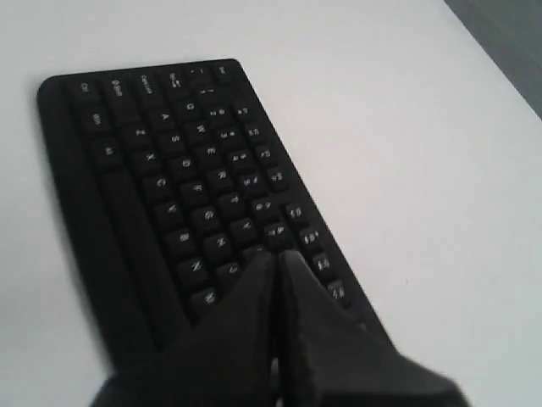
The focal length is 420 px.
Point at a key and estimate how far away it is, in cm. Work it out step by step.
Pixel: (106, 154)
Edge pixels: (92, 158), (118, 149)
Span in the image = √((118 − 92)² + (158 − 149)²) = 28 px
Real span ≈ 1.5 cm
Distance = focal length × real span ÷ span in the image = 420 × 1.5 ÷ 28 = 22.5 cm
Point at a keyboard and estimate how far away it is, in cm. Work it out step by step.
Pixel: (178, 181)
Edge pixels: (74, 252), (303, 185)
Span in the image = √((303 − 74)² + (252 − 185)²) = 239 px
Real span ≈ 14.3 cm
Distance = focal length × real span ÷ span in the image = 420 × 14.3 ÷ 239 = 25.1 cm
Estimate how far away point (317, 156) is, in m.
0.330
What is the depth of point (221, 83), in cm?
30.1
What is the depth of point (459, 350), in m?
0.292
